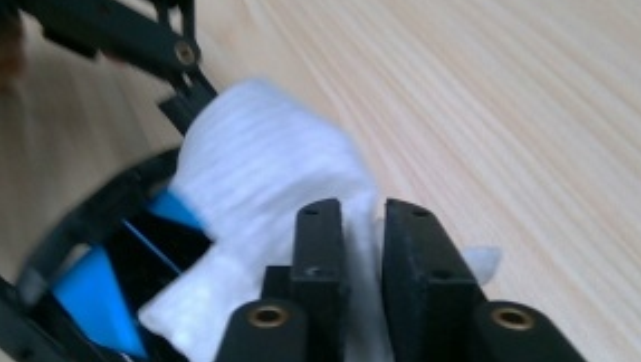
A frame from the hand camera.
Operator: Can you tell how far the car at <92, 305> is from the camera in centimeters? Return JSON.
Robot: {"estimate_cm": 12.4}
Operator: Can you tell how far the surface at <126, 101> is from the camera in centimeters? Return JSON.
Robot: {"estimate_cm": 20.3}
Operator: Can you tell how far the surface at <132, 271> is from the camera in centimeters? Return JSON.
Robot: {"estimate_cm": 13.0}
